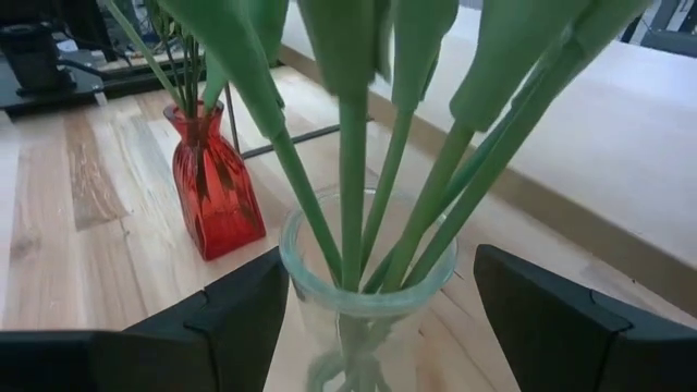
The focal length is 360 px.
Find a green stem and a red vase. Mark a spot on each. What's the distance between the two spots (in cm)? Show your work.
Green stem: at (354, 103), depth: about 6.7 cm
Red vase: at (223, 221), depth: about 26.6 cm
Offset across the image: about 10.2 cm
Depth offset = 26.6 - 6.7 = 19.9 cm
Distance = sqrt(offset across the image^2 + depth offset^2) = sqrt(10.2^2 + 19.9^2) = 22.4 cm
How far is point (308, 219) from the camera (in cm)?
8.9
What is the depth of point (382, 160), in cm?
38.7
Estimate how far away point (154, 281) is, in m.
0.255
